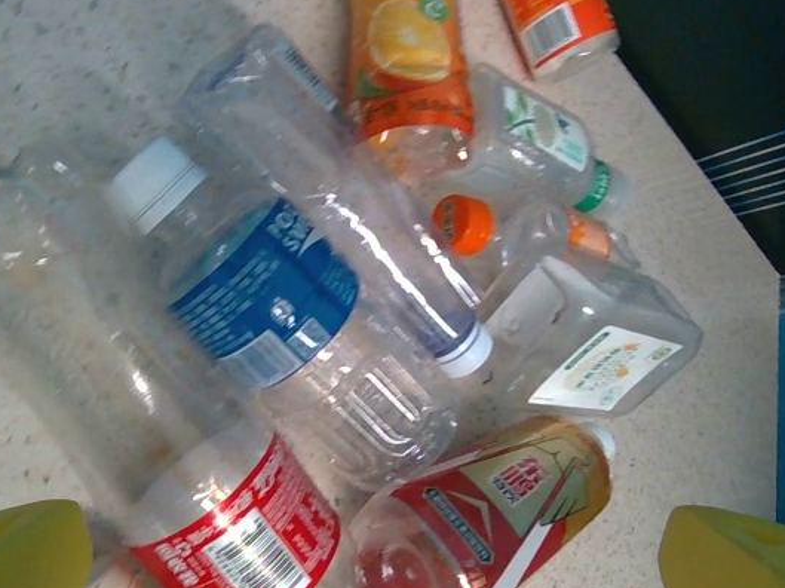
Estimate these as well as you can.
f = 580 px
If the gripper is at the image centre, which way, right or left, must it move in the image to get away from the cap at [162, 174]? Right
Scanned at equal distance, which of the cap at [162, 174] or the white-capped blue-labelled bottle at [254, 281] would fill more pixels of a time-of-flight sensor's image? The white-capped blue-labelled bottle
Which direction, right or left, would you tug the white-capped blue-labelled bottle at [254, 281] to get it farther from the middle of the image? Left
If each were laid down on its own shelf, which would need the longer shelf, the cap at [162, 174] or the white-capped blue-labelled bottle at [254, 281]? The white-capped blue-labelled bottle
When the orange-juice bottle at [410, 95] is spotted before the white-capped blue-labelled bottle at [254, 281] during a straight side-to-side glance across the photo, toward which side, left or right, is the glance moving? Left
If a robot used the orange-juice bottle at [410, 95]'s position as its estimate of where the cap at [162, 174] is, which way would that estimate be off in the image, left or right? Right
